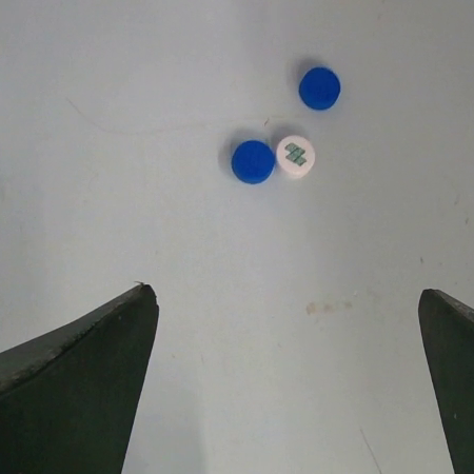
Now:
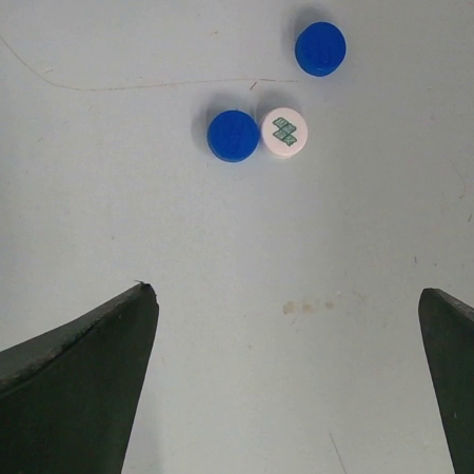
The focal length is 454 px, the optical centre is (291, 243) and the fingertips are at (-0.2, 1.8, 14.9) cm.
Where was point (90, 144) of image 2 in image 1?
[136, 176]
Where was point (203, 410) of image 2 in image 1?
[240, 407]
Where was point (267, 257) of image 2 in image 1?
[288, 263]
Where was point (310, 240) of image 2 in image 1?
[325, 246]
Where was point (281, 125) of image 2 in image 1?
[292, 149]
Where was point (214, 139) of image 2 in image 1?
[237, 165]
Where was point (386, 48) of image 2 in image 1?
[374, 84]
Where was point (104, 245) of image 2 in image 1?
[148, 259]
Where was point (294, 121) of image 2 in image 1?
[303, 145]
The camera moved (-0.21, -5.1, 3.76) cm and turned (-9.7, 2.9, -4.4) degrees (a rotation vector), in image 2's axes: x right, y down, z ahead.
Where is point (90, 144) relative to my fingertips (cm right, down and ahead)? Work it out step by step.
Match in image 1: (136, 176)
Lens distortion: small
Without the rotation = (136, 176) rotated by (9.7, -2.9, 4.4) degrees = (111, 79)
Disparity in y = 79 − 144 = -65 px
Pixels from centre = 79 − 243 = -164 px
Depth = (focal length × move down − pixels from centre × move ahead) / disparity = (454 × (-5.1) − (-164) × 3.76) / (-65) = (-2315.4 − (-616.64)) / (-65) = -1698.76 / (-65) = 26.1 cm
Right of the camera = (x − centre x) × depth / focal length = (90 − 291) × 26.1 / 454 = -11.6 cm
Down from the camera = (y − centre y) × depth / focal length = (144 − 243) × 26.1 / 454 = -5.7 cm
Offset = (right, down, depth) − fingertips = (-11.6, -5.7, 26.1) − (-0.2, 1.8, 14.9) = (-11.4, -7.5, 11.2) cm
Between the fingers? no
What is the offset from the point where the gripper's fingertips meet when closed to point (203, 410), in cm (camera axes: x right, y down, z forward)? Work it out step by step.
Match in image 1: (240, 407)
Lens distortion: small
Without the rotation = (240, 407) rotated by (9.7, -2.9, 4.4) degrees = (210, 320)
Disparity in y = 320 − 410 = -90 px
Pixels from centre = 320 − 243 = 77 px
Depth = (focal length × move down − pixels from centre × move ahead) / disparity = (454 × (-5.1) − 77 × 3.76) / (-90) = (-2315.4 − 289.52) / (-90) = -2604.92 / (-90) = 28.9 cm
Right of the camera = (x − centre x) × depth / focal length = (203 − 291) × 28.9 / 454 = -5.6 cm
Down from the camera = (y − centre y) × depth / focal length = (410 − 243) × 28.9 / 454 = 10.6 cm
Offset = (right, down, depth) − fingertips = (-5.6, 10.6, 28.9) − (-0.2, 1.8, 14.9) = (-5.4, 8.8, 14.0) cm
Between the fingers? no
